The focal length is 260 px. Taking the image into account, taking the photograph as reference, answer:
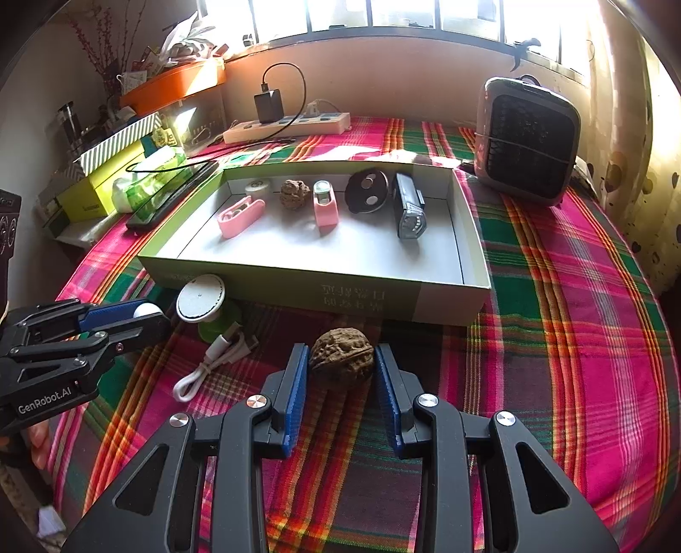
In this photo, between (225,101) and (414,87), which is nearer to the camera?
(414,87)

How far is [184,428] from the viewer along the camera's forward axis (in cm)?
6.1

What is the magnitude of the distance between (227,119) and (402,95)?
45.5 cm

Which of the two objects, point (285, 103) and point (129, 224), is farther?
point (285, 103)

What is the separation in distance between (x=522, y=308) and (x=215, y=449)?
0.187m

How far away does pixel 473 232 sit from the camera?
148mm

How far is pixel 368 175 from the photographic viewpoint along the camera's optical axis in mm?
224

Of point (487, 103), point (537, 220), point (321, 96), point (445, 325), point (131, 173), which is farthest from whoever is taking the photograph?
point (321, 96)

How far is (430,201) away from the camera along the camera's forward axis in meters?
0.228

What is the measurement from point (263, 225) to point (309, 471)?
19.7cm

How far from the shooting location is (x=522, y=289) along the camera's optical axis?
0.157 meters

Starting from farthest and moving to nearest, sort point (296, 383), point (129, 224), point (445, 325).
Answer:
point (129, 224) > point (445, 325) > point (296, 383)

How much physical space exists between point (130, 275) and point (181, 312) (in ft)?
0.485

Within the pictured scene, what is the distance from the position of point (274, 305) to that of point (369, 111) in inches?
20.38

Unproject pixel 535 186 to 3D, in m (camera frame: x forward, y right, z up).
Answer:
(0.205, 0.208, 0.105)

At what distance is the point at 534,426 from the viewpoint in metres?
0.097

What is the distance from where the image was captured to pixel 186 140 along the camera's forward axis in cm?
46.4

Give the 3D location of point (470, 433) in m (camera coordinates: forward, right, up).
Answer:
(0.064, 0.041, -0.046)

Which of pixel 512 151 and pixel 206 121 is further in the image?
pixel 206 121

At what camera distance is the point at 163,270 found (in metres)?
0.163

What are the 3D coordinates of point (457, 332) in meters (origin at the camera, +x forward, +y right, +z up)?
(0.142, 0.071, -0.028)

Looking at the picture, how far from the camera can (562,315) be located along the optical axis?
13.7 cm

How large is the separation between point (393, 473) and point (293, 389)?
6.6 cm
